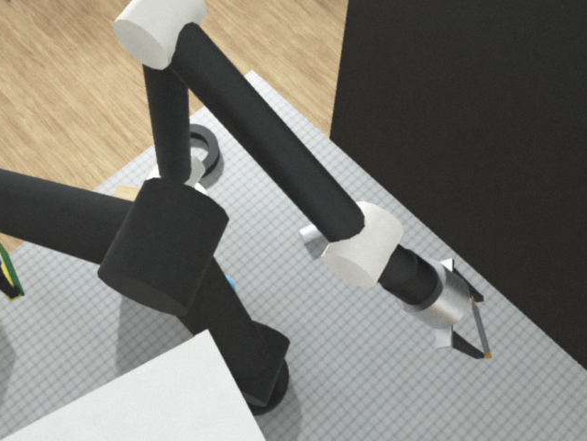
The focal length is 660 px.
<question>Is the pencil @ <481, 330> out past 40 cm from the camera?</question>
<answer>yes</answer>
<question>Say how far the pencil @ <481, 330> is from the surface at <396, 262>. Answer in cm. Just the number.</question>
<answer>23.8</answer>
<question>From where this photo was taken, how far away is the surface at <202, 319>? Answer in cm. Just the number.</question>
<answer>72.2</answer>
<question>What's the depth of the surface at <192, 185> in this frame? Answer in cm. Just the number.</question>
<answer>111.8</answer>
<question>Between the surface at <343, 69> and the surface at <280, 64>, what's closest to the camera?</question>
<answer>surface at <343, 69></answer>
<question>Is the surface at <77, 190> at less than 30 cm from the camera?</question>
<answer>no</answer>
